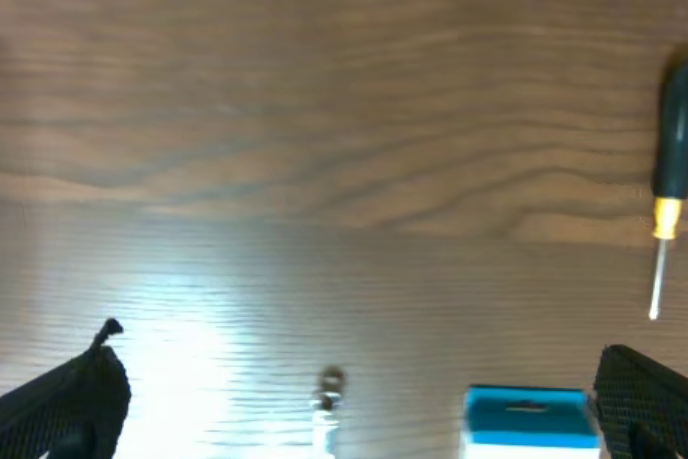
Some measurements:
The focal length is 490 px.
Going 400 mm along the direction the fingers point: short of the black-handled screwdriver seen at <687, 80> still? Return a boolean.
false
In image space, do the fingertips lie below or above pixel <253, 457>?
The fingertips appear above pixel <253, 457> in the picture.
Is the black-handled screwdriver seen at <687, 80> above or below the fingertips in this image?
The black-handled screwdriver seen at <687, 80> appears above the fingertips in the image.
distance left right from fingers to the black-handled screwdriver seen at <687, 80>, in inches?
The off-center distance of the black-handled screwdriver seen at <687, 80> from the gripper centerline is 7.0 in right.
